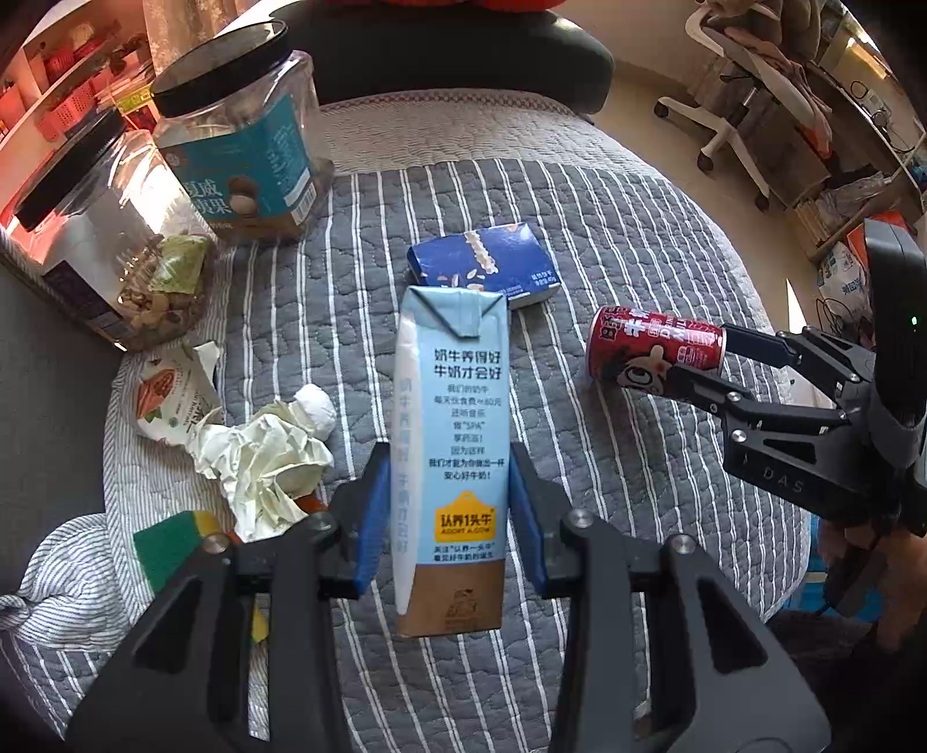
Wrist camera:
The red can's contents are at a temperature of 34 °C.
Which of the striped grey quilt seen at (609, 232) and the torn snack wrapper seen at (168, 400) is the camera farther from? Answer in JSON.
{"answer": "striped grey quilt"}
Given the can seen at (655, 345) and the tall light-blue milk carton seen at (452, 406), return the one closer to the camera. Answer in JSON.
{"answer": "tall light-blue milk carton"}
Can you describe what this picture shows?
Two black grippers work over a striped grey quilted cover scattered with food packaging, clear jars with black lids, crumpled wrappers and a sponge.
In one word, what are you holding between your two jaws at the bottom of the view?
Carton
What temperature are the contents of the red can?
The contents of the red can are at 34 °C.
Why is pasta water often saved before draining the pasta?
To thicken and bind the sauce.
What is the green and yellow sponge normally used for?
It is normally used for scrubbing and washing dishes or surfaces.
